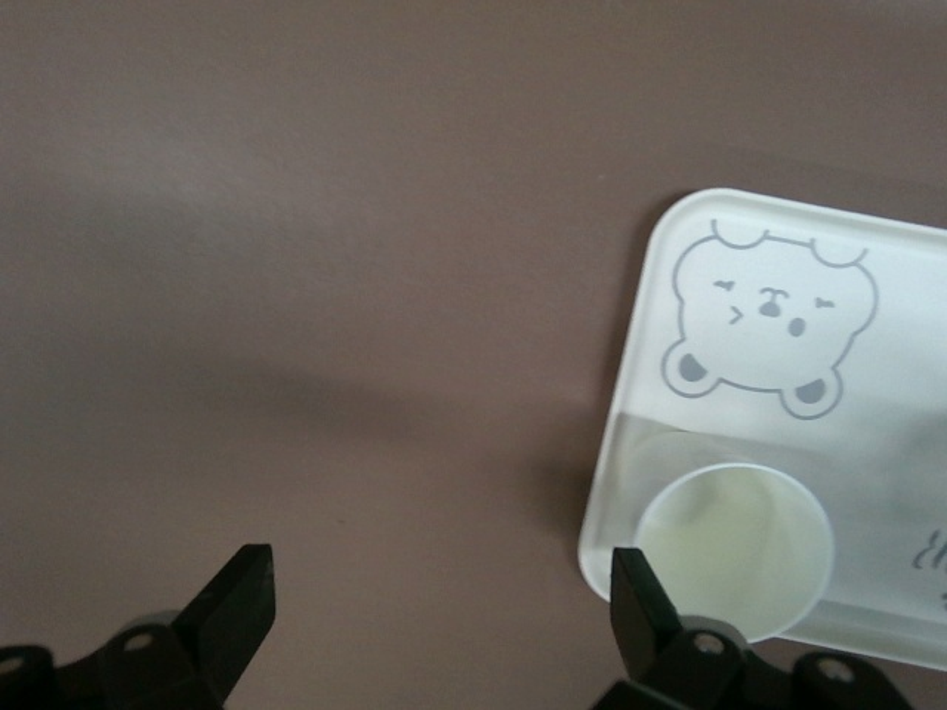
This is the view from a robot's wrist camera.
Does the cup lie left or right of the jaws?
=> right
What forward advance puts the fingertips level with the cup? No need to be exact.
=> 134 mm
